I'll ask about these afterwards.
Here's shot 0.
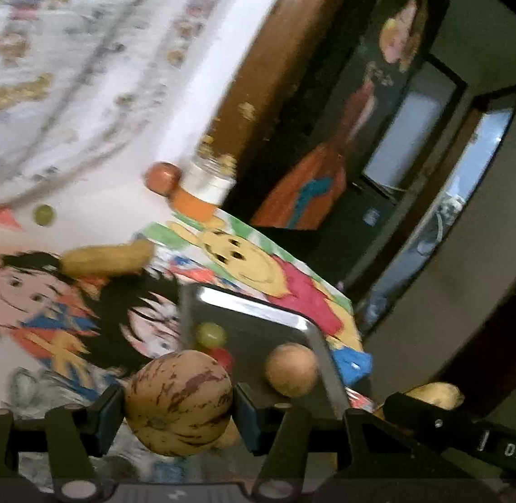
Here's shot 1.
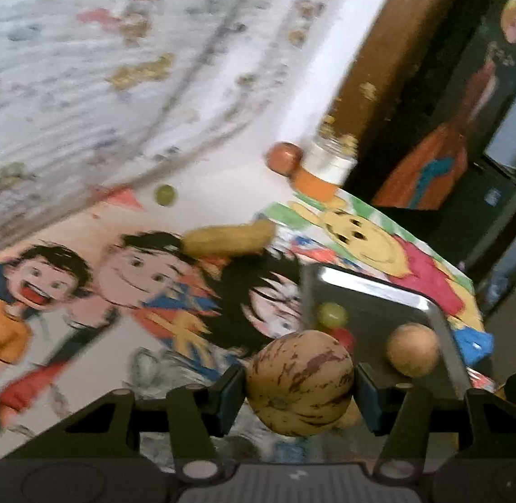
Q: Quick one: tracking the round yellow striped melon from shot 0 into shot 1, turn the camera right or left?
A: Right
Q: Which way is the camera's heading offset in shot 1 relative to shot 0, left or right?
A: Left
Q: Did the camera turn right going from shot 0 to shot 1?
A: No
